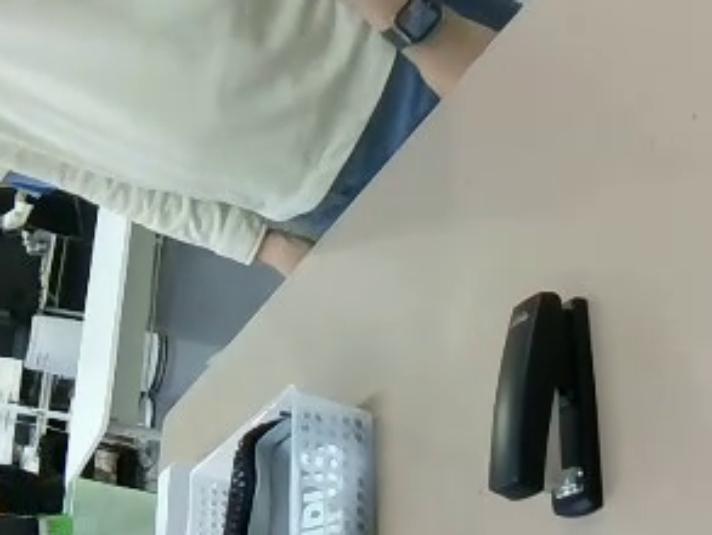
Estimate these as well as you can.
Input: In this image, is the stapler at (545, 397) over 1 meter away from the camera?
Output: no
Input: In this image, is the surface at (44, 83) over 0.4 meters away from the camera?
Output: yes
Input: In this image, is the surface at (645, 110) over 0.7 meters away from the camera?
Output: no
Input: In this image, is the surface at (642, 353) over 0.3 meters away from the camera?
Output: yes
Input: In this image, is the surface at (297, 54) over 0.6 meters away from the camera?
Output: yes
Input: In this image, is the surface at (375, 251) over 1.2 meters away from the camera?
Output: no
